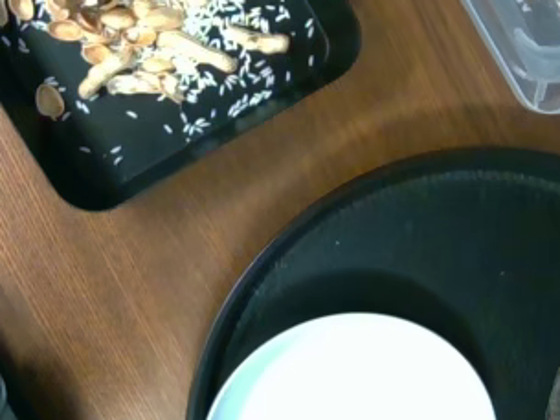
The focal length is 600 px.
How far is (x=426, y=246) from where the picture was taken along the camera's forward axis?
38.0cm

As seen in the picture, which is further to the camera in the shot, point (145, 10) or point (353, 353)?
point (353, 353)

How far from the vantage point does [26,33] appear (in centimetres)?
33.4

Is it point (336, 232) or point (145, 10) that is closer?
point (145, 10)

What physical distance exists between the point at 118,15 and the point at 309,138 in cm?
13.3

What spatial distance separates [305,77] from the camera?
0.36 metres

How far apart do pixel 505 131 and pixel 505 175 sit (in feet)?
0.09

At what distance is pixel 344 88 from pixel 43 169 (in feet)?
0.60

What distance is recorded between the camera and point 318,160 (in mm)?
367

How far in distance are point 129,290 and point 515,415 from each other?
0.26 m

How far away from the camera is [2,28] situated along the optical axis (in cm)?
33.2

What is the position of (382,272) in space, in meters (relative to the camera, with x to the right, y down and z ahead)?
(0.064, 0.039, 0.379)

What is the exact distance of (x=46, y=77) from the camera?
340mm

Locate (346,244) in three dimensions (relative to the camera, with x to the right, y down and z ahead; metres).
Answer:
(0.041, 0.021, 0.374)

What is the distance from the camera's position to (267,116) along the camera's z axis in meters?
0.35

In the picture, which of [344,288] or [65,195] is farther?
[344,288]

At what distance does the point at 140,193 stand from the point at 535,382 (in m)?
0.28

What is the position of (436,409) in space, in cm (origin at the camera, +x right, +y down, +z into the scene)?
(10.0, 12.8, 38.8)

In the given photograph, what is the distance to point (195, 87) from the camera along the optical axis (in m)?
0.35

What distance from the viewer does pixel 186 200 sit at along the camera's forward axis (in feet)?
1.19

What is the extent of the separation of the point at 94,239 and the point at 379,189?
6.93 inches
